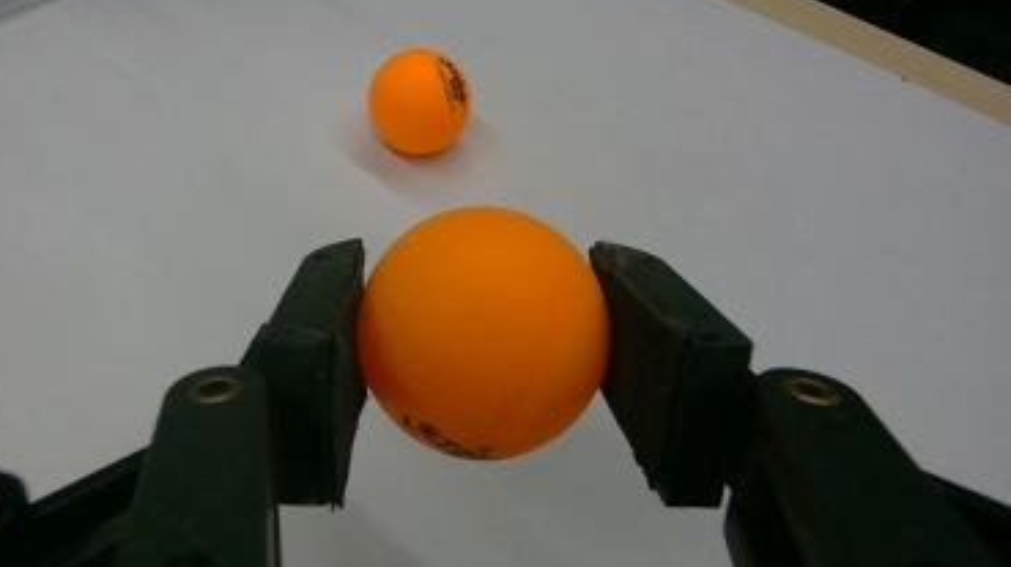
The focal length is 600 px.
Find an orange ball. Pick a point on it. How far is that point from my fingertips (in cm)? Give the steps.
Where the fingertips would meet: at (476, 288), depth ≈ 11.2 cm
Orange ball: at (483, 332), depth ≈ 7.5 cm
Ahead = object depth - fingertip depth = 7.5 - 11.2 = -3.7 cm
Right of the fingertips ≈ -0.2 cm
Down from the fingertips ≈ 0.3 cm
Total distance = sqrt(ahead^2 + right^2 + down^2) = sqrt((-3.7)^2 + (-0.2)^2 + 0.3^2) = 3.7 cm
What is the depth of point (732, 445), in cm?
7.2
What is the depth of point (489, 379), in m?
0.07
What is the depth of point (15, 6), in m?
0.27
